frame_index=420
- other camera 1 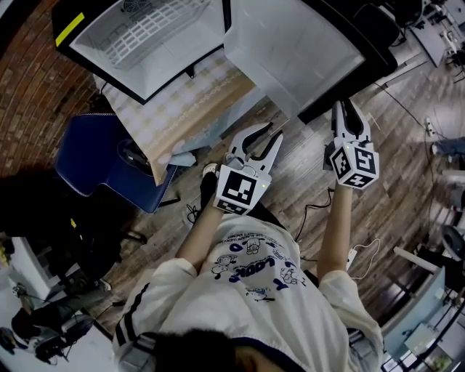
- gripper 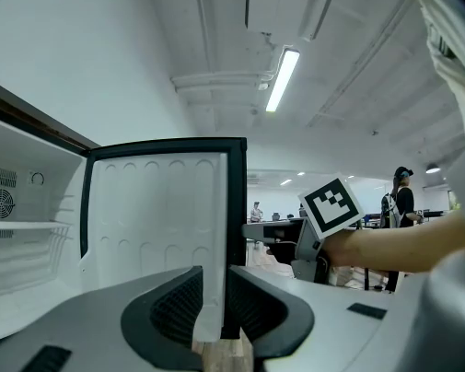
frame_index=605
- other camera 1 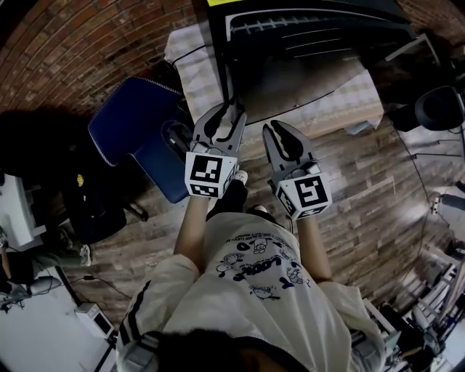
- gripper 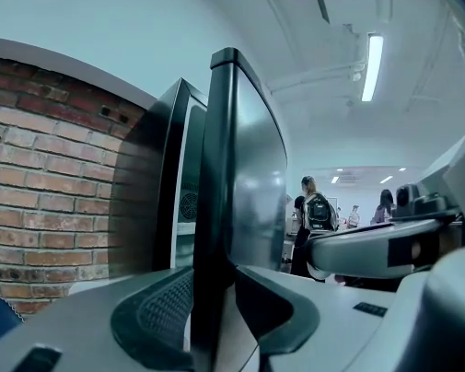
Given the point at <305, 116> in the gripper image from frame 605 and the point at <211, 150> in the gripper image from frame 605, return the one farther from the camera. The point at <305, 116> in the gripper image from frame 605 is further away.
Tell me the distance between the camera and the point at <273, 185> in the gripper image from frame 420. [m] 4.42 m.
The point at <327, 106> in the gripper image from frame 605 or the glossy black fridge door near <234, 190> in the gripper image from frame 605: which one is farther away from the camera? Farther: the point at <327, 106> in the gripper image from frame 605
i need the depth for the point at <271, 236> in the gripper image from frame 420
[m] 0.21 m from the camera.
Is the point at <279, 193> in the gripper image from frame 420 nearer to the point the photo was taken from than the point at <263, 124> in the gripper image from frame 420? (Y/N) N
